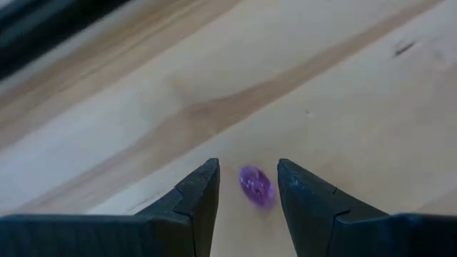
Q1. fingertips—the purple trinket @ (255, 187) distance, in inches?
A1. 0.7in

